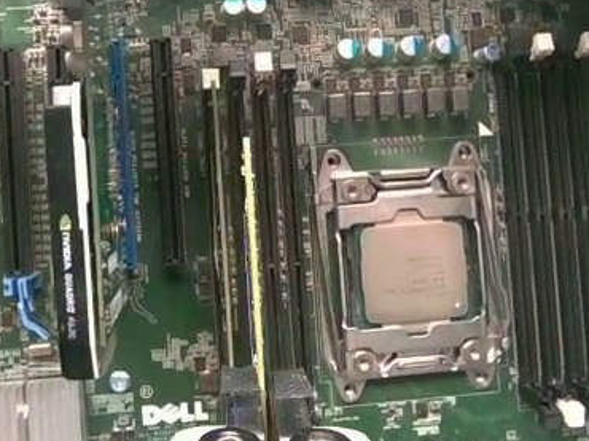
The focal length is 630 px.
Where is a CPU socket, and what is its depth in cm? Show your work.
Position in the image: (409, 274)
Endpoints: (408, 169), (415, 375)
Size in pixels = √((415 − 408)² + (375 − 169)²) = 206 px
True size ≈ 8.4 cm
Depth = focal length × true size ÷ size in pixels = 630 × 8.4 ÷ 206 = 25.7 cm
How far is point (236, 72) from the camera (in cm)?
24.1
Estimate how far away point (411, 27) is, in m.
0.266
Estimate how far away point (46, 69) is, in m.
0.249
